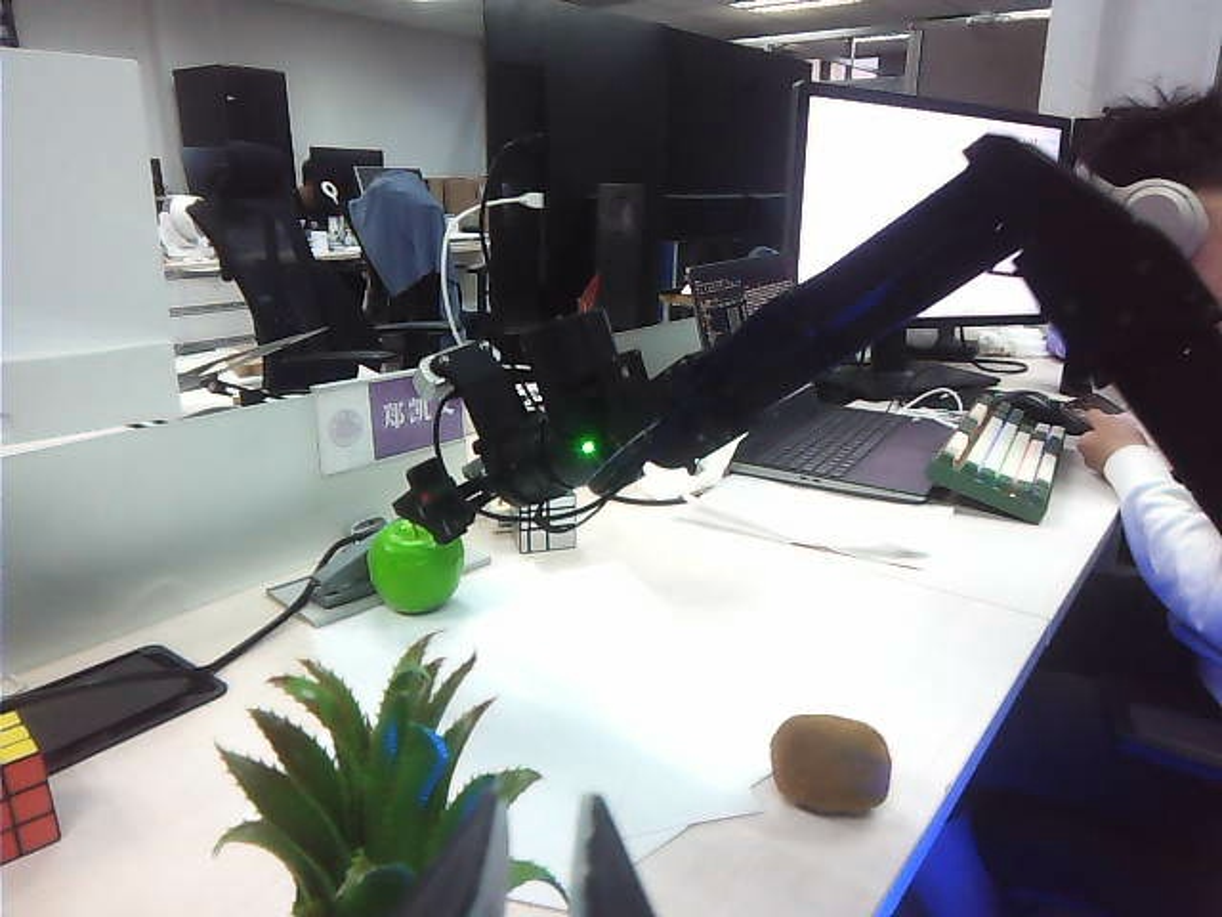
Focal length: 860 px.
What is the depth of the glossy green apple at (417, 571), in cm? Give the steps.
Real span ≈ 7.7 cm
Opposite edges: (370, 553), (457, 586)
Apparent span = √((457 − 370)² + (586 − 553)²) = 93 px
Distance = focal length × real span / apparent span = 860 × 7.7 / 93 = 71.2 cm
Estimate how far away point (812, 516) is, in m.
0.949
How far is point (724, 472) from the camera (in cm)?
107.5
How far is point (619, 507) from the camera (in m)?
0.989
